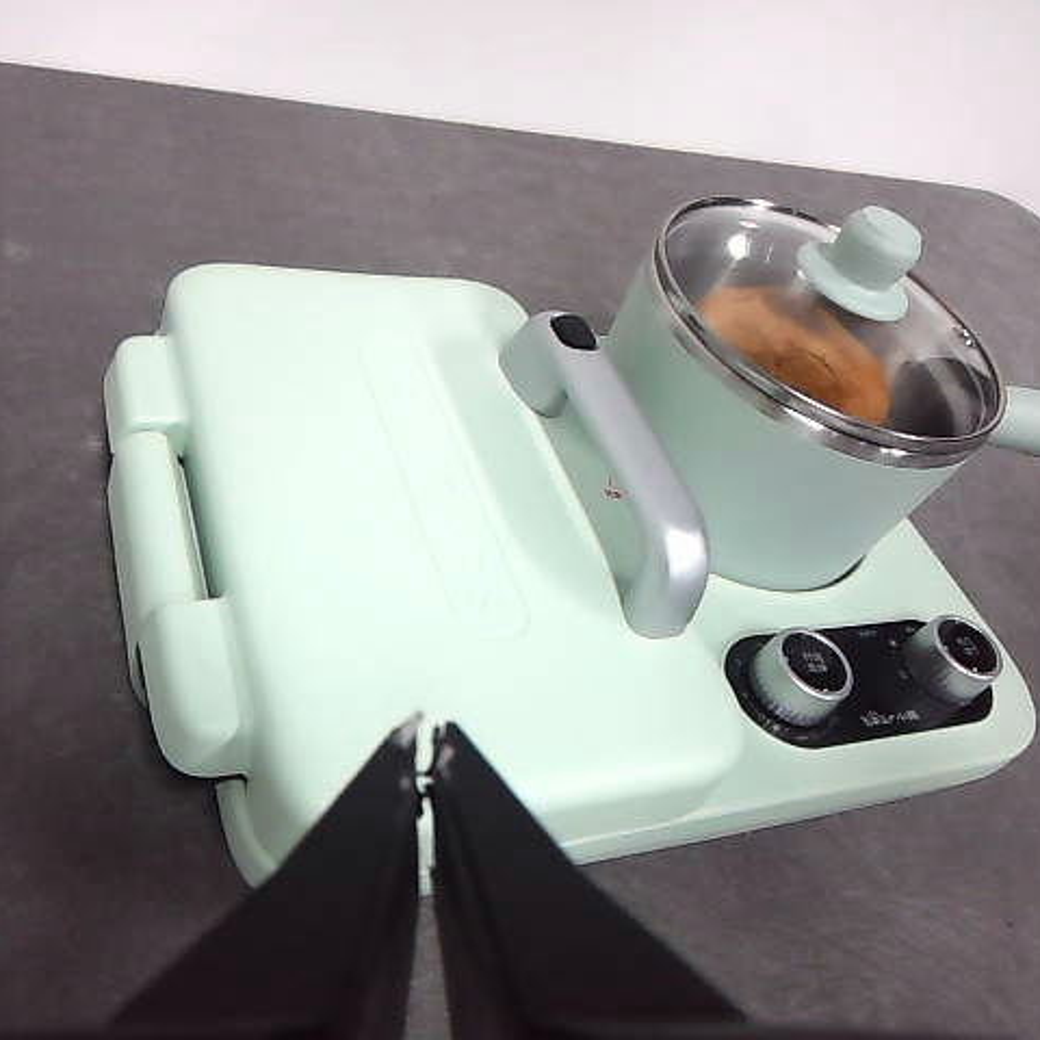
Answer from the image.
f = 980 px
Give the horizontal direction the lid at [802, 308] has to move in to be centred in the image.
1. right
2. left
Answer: 2
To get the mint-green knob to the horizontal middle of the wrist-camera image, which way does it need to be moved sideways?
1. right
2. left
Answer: 2
